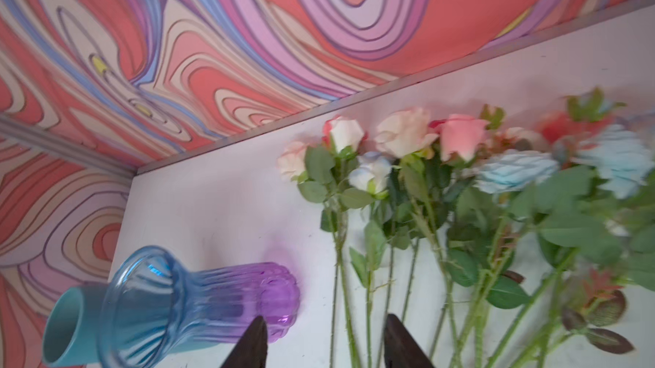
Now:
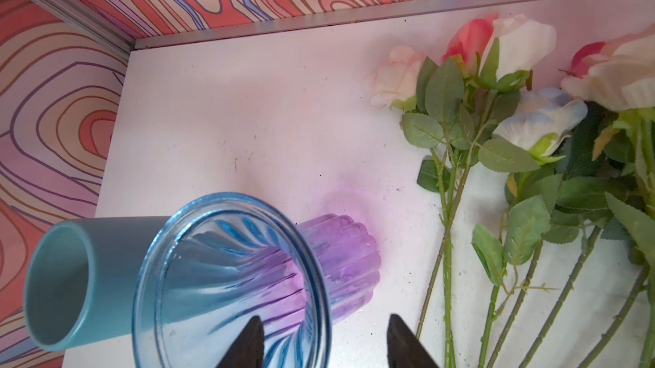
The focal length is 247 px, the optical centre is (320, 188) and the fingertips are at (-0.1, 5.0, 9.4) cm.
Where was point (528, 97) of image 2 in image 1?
[361, 159]
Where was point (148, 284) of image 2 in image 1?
[106, 307]
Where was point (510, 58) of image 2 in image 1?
[341, 140]
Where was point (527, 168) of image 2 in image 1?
[367, 202]
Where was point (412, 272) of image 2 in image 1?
[325, 296]
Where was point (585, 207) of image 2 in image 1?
[408, 220]
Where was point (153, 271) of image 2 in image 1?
[110, 299]
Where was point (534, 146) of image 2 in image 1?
[367, 188]
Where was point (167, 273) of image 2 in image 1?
[120, 300]
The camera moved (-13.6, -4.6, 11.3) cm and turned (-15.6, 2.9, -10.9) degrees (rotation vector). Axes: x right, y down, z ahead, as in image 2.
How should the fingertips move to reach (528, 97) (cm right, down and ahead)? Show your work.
Same point in image 1: (361, 159)
Lens distortion: small
Corrected for the turn = (361, 159) rotated by (15.6, -2.9, 10.9) degrees = (362, 96)
Parallax in x = 362 − 528 = -166 px
Pixels from centre = 362 − 320 = 42 px
Depth = (focal length × move right − pixels from centre × move ahead) / parallax = (247 × (-13.6) − 42 × 11.3) / (-166) = (-3359.2 − 474.6) / (-166) = -3833.8 / (-166) = 23.1 cm
Right of the camera ≈ 19.6 cm
Down from the camera ≈ -8.1 cm
Offset = (right, down, depth) − fingertips = (19.6, -8.1, 23.1) − (-0.1, 5.0, 9.4) = (19.7, -13.1, 13.7) cm
Would closing now pinch that exact spot? no
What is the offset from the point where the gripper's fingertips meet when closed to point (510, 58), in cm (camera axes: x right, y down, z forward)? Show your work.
Same point in image 1: (341, 140)
Lens distortion: small
Corrected for the turn = (341, 140) rotated by (15.6, -2.9, 10.9) degrees = (346, 69)
Parallax in x = 346 − 510 = -164 px
Pixels from centre = 346 − 320 = 26 px
Depth = (focal length × move right − pixels from centre × move ahead) / parallax = (247 × (-13.6) − 26 × 11.3) / (-164) = (-3359.2 − 293.8) / (-164) = -3653 / (-164) = 22.3 cm
Right of the camera ≈ 17.3 cm
Down from the camera ≈ -11.1 cm
Offset = (right, down, depth) − fingertips = (17.3, -11.1, 22.3) − (-0.1, 5.0, 9.4) = (17.4, -16.1, 12.9) cm
Would closing now pinch that exact spot? no
